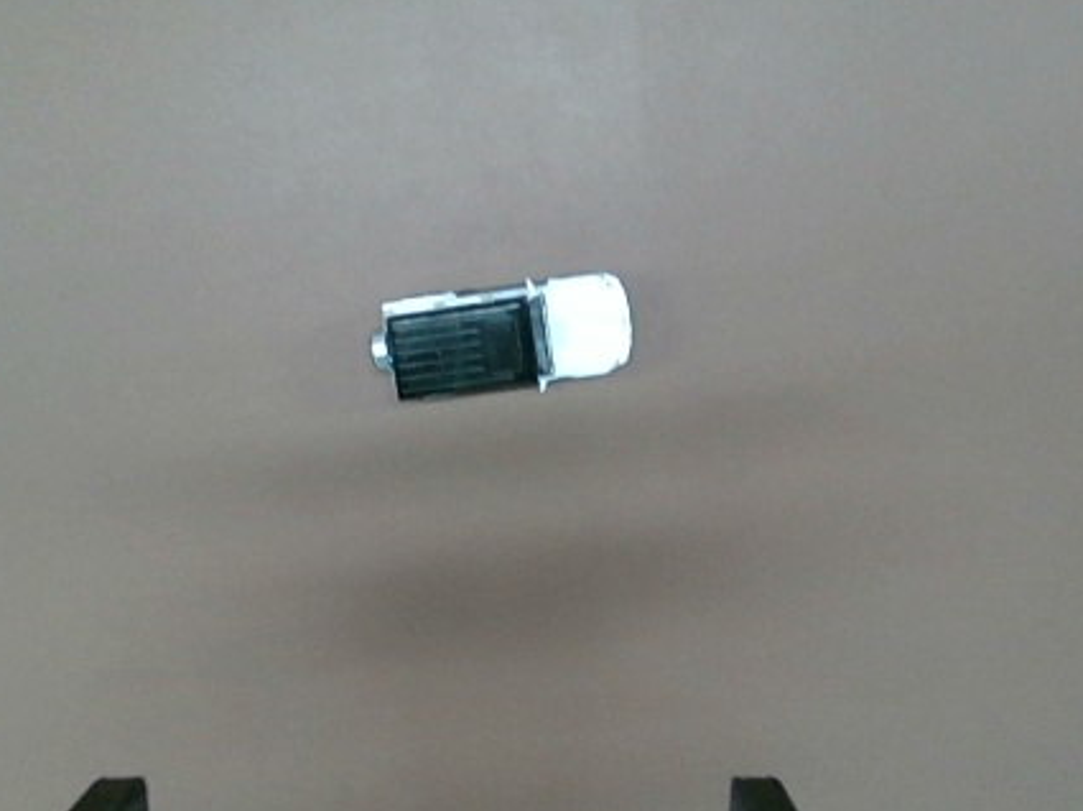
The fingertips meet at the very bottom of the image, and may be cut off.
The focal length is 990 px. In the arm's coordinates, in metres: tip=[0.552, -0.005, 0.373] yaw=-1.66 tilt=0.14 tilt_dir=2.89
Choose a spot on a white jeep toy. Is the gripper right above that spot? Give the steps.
White jeep toy: at (503, 337)
Going straight down, the gripper lands at: (498, 395)
Gap right in the picture ≈ 0.002 m
Gap up in the picture ≈ 0.029 m
Picture right, in the arm's axes = (cos(yaw), sin(yaw)) = (cos(-1.66), sin(-1.66)) = (-0.089, -0.996)
Picture up, in the arm's axes = (-sin(yaw), cos(yaw)) = (0.996, -0.089)
Move = gap right × picture right + gap up × picture up = 0.002 × (-0.089, -0.996) + 0.029 × (0.996, -0.089) = (0.029, -0.005) m
Target = tip + move = (0.552, -0.005) + (0.029, -0.005) = (0.581, -0.010) m
Distance to move = √(0.029² + (-0.005)²) = 0.029 m
Lined up (within 0.02 m)? 0.029 ≥ 0.02, so no
